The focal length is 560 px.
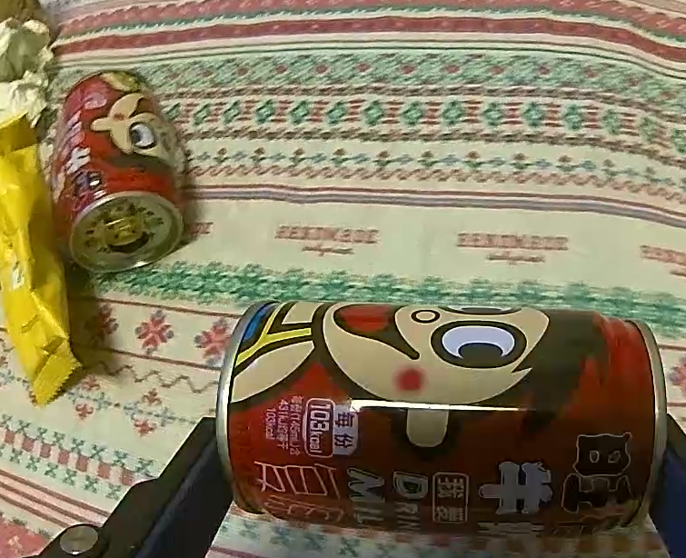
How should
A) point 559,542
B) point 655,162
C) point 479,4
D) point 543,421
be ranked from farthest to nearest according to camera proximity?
point 479,4, point 655,162, point 559,542, point 543,421

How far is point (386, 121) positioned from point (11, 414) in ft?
0.677

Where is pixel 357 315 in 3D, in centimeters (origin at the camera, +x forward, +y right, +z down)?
(11.0, 0.3, 0.7)

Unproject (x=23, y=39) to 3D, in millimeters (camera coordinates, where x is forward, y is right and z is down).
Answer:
(277, -200, -140)

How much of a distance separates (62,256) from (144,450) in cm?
8.1

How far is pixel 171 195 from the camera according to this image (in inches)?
8.18

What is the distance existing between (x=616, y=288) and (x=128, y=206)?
18.0 centimetres

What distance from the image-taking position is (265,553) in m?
0.159

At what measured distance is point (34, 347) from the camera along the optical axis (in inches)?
7.59

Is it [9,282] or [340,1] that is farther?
[340,1]

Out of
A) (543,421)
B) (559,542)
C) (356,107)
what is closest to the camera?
(543,421)

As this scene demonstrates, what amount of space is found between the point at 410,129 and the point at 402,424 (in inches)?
6.53

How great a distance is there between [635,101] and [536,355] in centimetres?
18.5

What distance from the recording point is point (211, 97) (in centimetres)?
26.9

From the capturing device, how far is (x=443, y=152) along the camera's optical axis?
0.732 ft

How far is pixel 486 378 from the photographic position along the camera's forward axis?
0.311ft

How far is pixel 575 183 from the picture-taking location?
203mm

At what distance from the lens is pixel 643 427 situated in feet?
0.286

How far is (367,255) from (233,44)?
0.540 feet

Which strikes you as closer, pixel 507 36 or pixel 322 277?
pixel 322 277

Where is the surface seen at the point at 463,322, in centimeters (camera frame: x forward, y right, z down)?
(10.5, 2.3, 0.8)

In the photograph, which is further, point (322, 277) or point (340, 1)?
point (340, 1)

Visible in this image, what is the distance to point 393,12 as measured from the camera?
278mm
